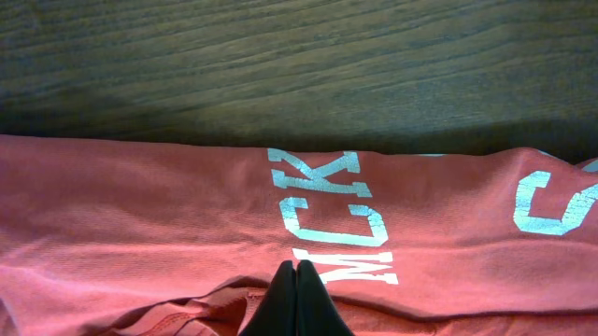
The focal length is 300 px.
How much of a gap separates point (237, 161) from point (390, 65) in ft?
0.252

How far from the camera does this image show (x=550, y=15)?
0.123 metres

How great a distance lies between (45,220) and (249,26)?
11.5cm

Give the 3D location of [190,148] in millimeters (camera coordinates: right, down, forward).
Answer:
(-47, -9, 128)

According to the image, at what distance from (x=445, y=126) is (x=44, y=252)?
0.179 m

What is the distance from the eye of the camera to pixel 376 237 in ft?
0.418

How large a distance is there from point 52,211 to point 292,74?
114 mm

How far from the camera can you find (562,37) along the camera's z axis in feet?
0.413

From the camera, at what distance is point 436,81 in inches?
5.20

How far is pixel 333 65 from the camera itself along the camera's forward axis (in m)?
0.130

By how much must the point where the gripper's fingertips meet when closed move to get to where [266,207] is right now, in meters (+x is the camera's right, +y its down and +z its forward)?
(-0.013, -0.018, 0.029)

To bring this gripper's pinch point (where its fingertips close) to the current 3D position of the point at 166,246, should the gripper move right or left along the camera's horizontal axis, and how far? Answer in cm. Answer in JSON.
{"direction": "left", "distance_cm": 5.4}

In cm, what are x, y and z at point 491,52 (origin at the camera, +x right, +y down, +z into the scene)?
(8.1, -5.0, 12.8)

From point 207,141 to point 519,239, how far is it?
151 millimetres

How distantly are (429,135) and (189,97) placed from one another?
4.35 inches

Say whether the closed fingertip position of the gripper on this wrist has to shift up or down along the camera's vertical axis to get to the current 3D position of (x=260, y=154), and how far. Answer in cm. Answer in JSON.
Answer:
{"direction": "up", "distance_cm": 4.0}

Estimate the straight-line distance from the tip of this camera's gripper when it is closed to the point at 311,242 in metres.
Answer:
0.031

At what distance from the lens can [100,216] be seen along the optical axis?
0.122 metres

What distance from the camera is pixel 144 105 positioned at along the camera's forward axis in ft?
0.447

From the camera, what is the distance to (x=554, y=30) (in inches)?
4.92

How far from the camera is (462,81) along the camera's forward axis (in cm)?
13.2

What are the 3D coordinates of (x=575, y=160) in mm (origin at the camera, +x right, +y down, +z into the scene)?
(131, -4, 143)
